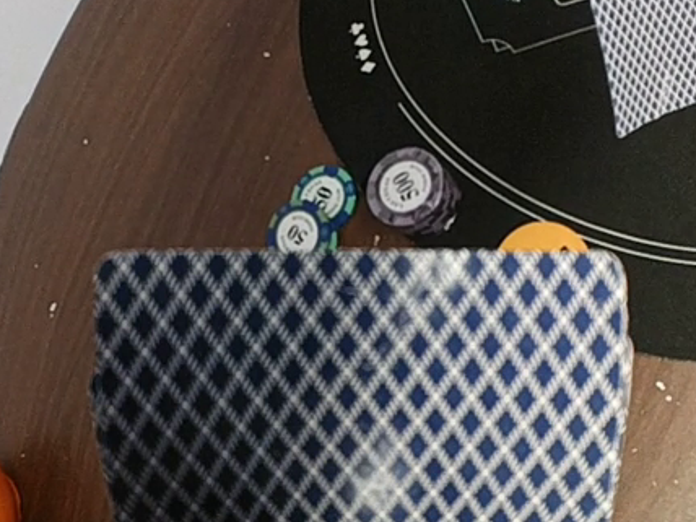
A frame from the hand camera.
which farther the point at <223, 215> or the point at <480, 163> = the point at <223, 215>
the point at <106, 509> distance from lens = 33 cm
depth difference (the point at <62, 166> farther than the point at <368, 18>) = 10 cm
